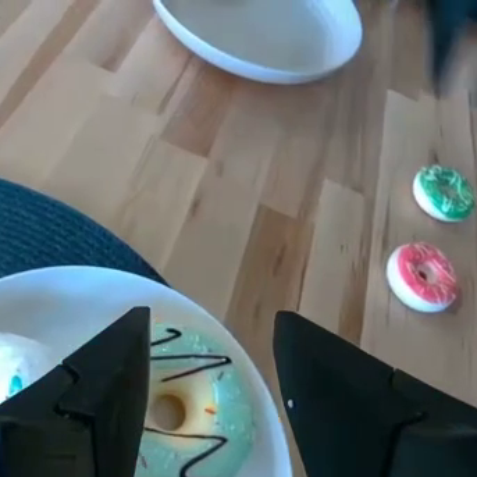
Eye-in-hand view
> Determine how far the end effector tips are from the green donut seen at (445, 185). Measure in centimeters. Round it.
about 32 centimeters
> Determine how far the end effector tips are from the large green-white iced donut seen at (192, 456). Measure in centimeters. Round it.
about 11 centimeters
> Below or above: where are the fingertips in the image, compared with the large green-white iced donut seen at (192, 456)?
above
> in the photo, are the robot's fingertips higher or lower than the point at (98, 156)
lower
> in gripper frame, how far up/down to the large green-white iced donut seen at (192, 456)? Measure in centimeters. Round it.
down: 10 centimeters
